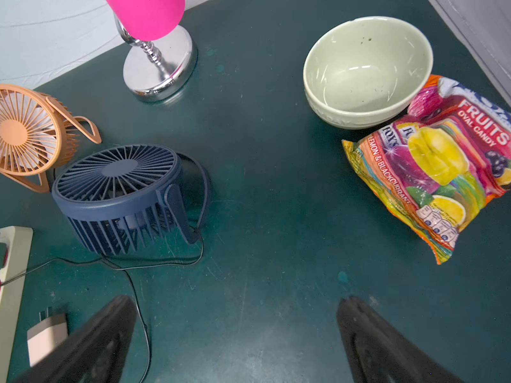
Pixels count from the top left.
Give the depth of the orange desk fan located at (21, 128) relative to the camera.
That's 331 mm.
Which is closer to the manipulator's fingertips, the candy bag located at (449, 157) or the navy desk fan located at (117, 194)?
The answer is the navy desk fan.
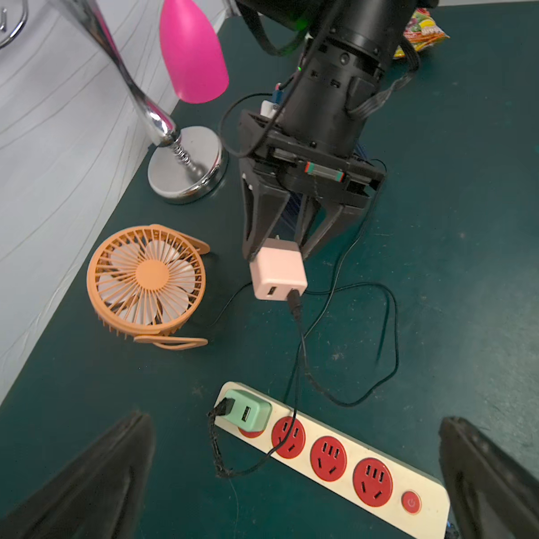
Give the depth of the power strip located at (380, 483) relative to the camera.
That's 282 mm.
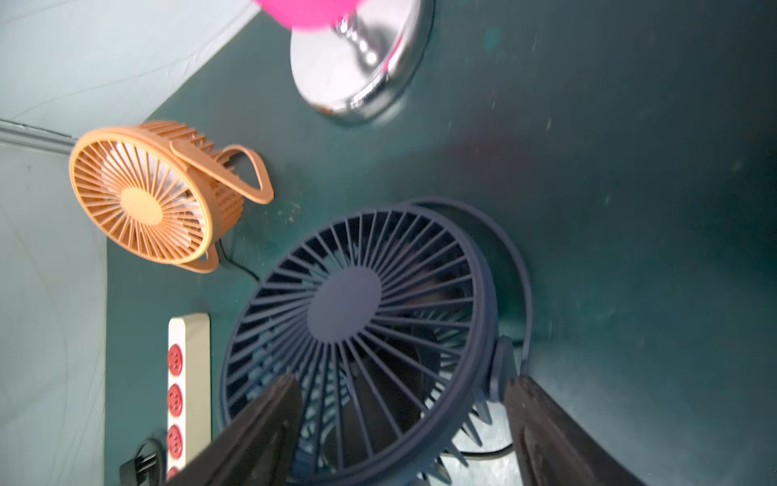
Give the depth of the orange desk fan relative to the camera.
That's 252 mm.
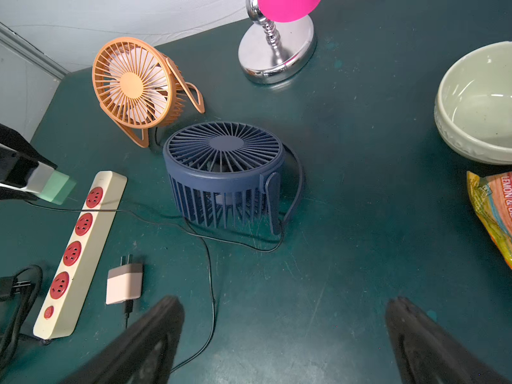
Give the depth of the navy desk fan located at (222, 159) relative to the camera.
That's 220 mm.
